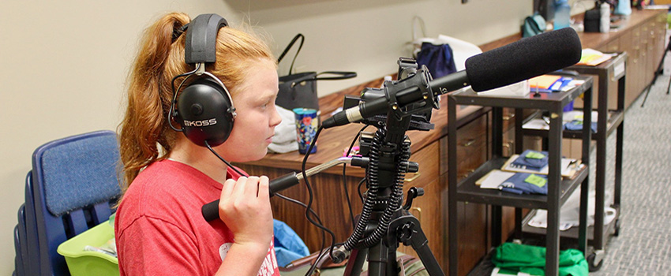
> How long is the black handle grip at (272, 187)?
about 0.5 feet
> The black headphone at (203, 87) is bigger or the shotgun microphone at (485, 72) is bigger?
the shotgun microphone
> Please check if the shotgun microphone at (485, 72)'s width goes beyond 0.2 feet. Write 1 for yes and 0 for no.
0
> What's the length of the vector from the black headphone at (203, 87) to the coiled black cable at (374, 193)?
about 1.0 feet
